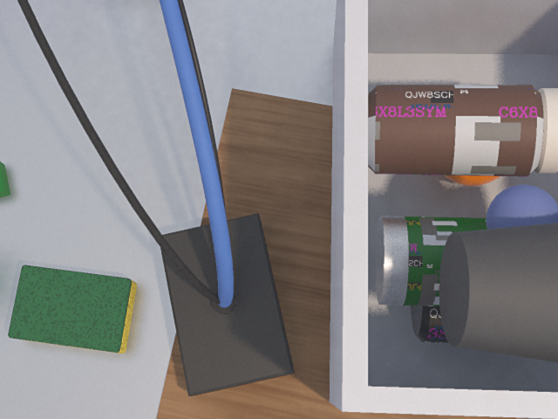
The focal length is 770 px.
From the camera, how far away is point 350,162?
1.336 feet

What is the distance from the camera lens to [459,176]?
1.915 feet

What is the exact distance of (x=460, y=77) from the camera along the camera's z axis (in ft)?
2.12

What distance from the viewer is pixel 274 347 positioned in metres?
0.57

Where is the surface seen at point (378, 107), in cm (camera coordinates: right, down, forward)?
(6.7, -6.8, 51.6)

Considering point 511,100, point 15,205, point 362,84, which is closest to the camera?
point 362,84

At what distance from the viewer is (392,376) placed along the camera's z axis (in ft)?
1.95

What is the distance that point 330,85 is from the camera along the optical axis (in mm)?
653

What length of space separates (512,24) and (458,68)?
6.4 cm

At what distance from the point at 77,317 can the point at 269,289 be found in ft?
0.50

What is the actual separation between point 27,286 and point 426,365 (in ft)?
1.04

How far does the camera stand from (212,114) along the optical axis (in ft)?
2.14

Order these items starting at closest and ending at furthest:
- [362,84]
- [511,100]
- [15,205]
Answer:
1. [362,84]
2. [511,100]
3. [15,205]

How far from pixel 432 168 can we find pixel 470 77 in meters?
0.16

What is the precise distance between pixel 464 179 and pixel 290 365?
19.1 centimetres

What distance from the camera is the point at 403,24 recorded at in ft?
1.96

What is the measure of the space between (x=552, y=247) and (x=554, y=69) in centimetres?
29.7

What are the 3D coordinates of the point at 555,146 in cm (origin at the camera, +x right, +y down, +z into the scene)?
(18.0, -4.1, 50.3)

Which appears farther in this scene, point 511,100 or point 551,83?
point 551,83

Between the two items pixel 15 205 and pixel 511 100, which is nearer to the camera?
pixel 511 100

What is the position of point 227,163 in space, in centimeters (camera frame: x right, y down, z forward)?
(-4.2, -3.8, 63.9)

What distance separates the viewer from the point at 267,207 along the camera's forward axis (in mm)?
629
